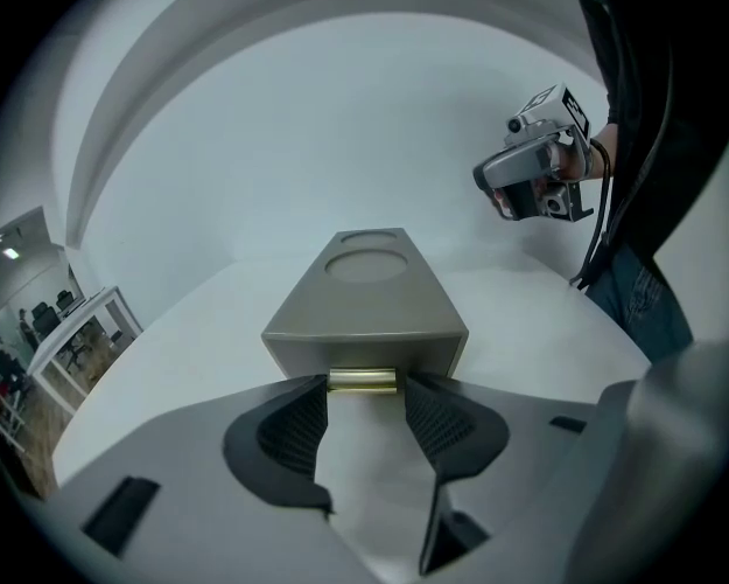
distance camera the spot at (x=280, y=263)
39.8 cm
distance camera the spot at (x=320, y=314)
10.7 cm
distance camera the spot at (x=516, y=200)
15.1 cm
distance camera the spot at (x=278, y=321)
10.5 cm
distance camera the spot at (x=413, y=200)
35.4 cm
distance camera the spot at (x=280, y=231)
41.7 cm
